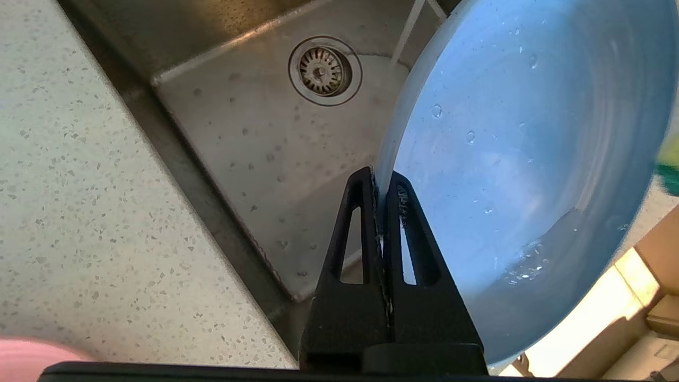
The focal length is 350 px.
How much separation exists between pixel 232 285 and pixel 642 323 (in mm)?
1576

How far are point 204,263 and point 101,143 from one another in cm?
12.1

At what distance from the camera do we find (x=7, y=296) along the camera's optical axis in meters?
0.234

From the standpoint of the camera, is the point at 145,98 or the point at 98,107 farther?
the point at 145,98

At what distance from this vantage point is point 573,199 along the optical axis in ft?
0.704

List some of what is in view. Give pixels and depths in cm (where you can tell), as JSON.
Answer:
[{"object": "wide blue-grey plate", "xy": [525, 158]}, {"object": "steel sink", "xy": [255, 138], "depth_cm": 49.5}, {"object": "salmon-pink plate", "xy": [26, 358], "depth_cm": 22.4}, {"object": "round drain strainer", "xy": [324, 71], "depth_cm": 54.5}]

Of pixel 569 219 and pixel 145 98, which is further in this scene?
pixel 145 98

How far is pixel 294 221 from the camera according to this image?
1.614 feet

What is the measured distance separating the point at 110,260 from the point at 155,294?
0.135 feet

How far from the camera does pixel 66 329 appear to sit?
238 mm

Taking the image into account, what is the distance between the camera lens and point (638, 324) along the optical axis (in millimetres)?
1232

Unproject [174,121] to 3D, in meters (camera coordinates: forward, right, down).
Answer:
(0.464, -0.224, -0.101)

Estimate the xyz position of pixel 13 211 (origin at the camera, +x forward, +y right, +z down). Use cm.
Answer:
(24.2, -23.2, 1.1)

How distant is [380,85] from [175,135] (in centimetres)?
32.3

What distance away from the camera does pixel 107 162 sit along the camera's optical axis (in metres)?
0.259

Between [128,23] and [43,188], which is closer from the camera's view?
[43,188]

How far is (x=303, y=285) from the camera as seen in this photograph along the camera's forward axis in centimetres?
48.2

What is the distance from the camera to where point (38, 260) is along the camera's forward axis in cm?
24.1
